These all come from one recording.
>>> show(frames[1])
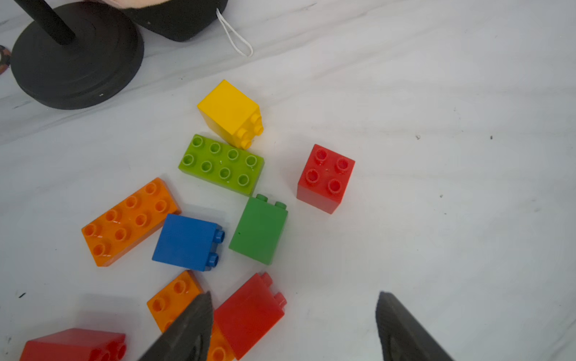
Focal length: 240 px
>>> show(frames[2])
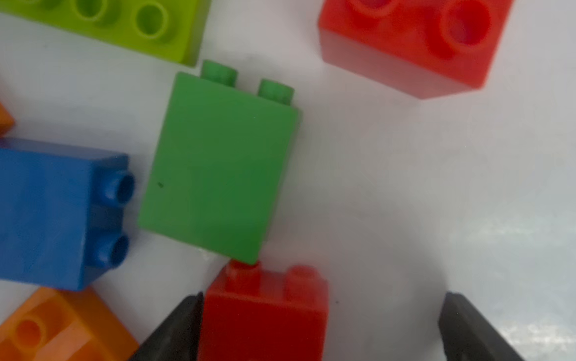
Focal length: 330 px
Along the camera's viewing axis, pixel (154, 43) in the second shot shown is 86 mm out.
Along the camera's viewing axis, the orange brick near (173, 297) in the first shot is 173 mm out.
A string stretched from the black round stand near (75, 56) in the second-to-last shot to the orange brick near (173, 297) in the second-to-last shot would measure 217 mm.
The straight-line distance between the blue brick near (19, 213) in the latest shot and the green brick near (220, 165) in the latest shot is 52 mm.
